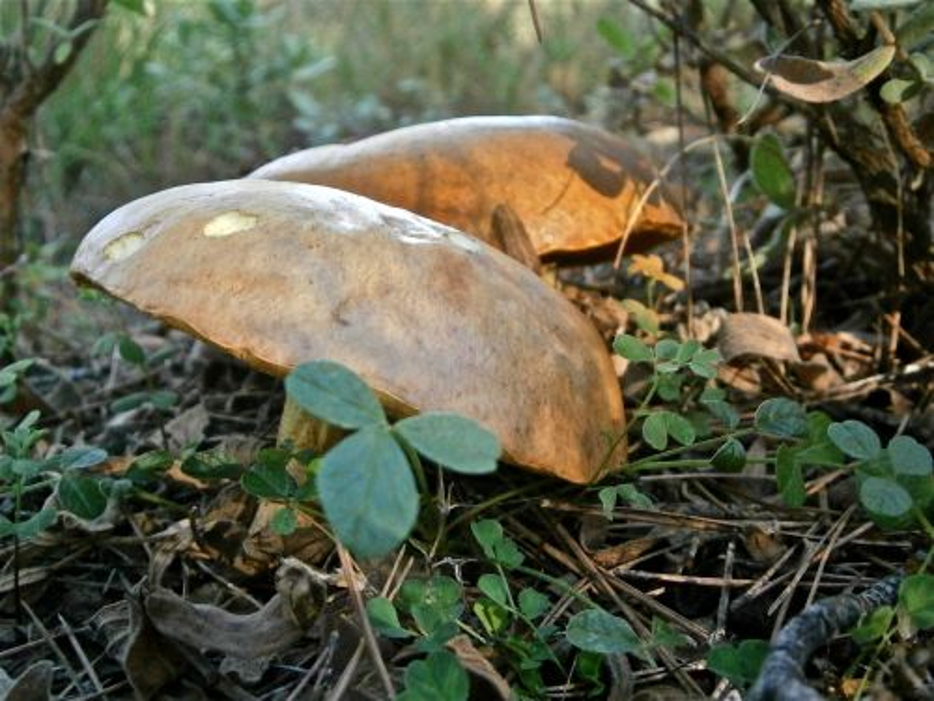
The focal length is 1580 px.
Q1. i need the depth for the tan mushroom cap at x=370, y=307
Give it in meters. Round it.
A1. About 0.34 m.

Q2. What is the length of the tan mushroom cap at x=370, y=307 at its widest or tallest, whichever is longer (meters)? Round it.
A2. About 0.12 m.

Q3. Would you say the small green seedling at x=368, y=460 or the brown dry leaf at x=223, y=627 is farther from the camera?
A3. The brown dry leaf.

Q4. Does the small green seedling at x=368, y=460 measure wider than 0.02 m across? Yes or no?
A4. Yes.

Q5. In three-dimensional space, how far apart are the brown dry leaf at x=223, y=627 and the small green seedling at x=368, y=460 (meters)? Round it.
A5. About 0.08 m.

